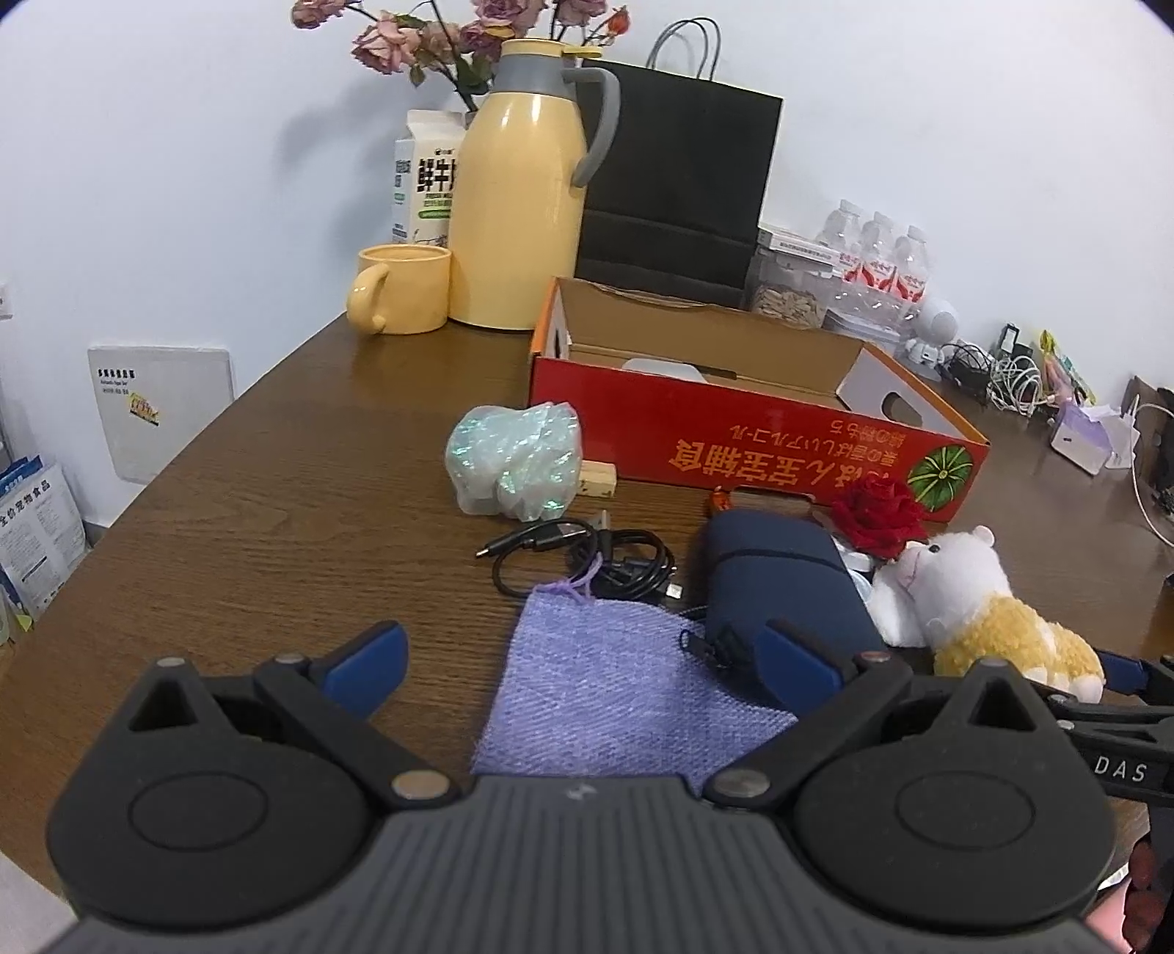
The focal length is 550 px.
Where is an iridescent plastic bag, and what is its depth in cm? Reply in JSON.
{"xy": [511, 461], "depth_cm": 25.1}
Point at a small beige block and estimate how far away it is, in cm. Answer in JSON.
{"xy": [596, 478], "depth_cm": 30.9}
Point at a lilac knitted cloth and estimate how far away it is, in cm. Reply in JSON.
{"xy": [601, 690], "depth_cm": 17.4}
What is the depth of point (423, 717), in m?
0.18
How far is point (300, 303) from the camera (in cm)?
76.9
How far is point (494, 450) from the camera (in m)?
0.25
